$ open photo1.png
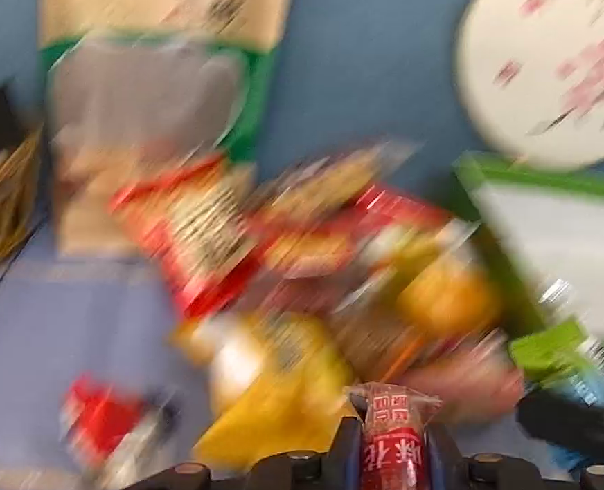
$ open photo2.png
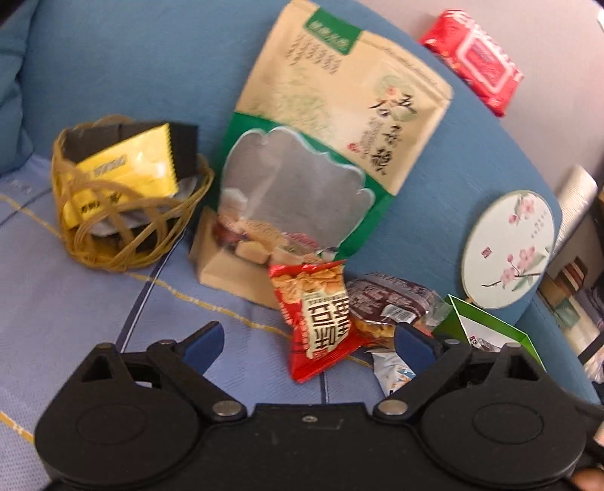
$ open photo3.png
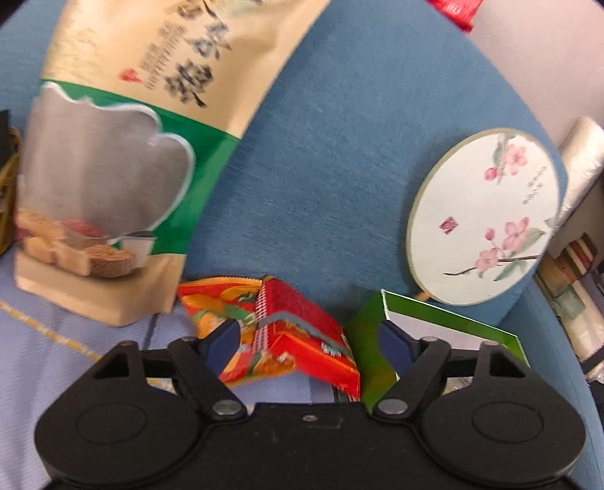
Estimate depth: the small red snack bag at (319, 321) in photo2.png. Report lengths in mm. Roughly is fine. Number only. 220
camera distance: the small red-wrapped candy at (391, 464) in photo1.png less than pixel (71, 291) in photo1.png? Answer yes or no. Yes.
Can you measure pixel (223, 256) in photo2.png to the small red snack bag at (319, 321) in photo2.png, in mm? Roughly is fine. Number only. 93
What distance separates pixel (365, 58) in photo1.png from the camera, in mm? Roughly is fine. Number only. 391
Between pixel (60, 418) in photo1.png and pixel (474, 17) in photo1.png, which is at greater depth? pixel (474, 17) in photo1.png
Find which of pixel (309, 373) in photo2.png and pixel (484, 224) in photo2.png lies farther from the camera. pixel (484, 224) in photo2.png
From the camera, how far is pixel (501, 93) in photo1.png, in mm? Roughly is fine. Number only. 397
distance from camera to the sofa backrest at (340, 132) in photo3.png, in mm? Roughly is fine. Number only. 195
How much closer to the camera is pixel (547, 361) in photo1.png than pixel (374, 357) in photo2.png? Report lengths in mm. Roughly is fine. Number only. 97
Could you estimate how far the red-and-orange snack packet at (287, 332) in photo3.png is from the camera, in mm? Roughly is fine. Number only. 184
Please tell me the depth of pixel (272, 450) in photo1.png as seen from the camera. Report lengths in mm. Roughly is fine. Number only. 202
